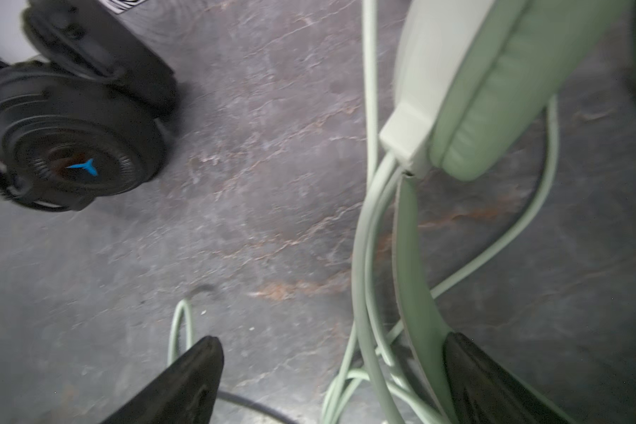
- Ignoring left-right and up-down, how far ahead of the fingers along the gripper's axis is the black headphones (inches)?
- 4.5 inches
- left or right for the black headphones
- Left
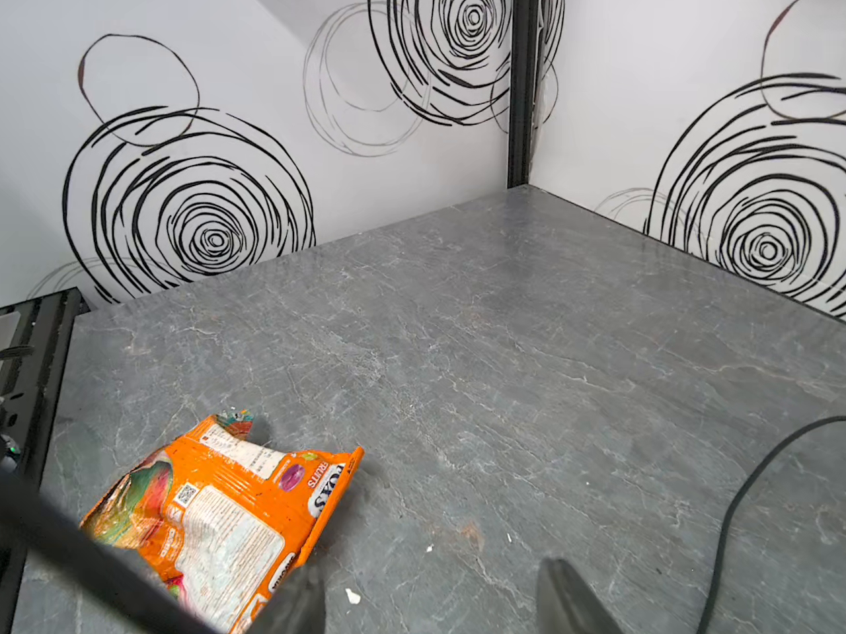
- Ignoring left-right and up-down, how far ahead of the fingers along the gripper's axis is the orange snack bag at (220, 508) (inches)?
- 5.3 inches
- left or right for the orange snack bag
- Left
